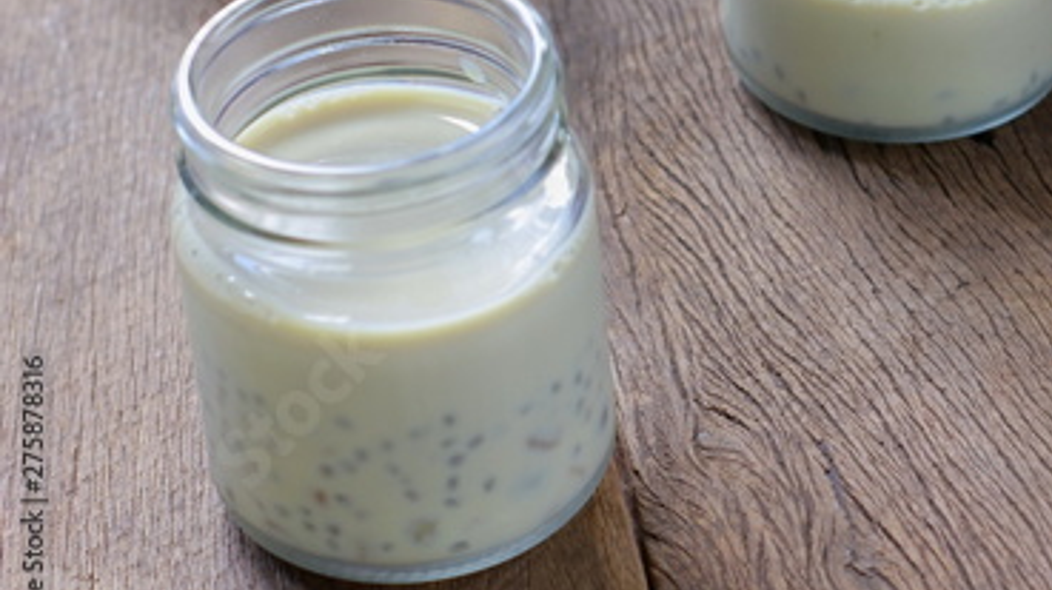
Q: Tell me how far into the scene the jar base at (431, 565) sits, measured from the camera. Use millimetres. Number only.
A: 541
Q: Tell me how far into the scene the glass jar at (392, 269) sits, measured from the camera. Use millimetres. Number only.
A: 514
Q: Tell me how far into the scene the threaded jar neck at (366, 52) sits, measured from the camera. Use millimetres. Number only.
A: 560
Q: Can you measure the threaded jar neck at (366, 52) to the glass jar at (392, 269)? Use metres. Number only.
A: 0.057
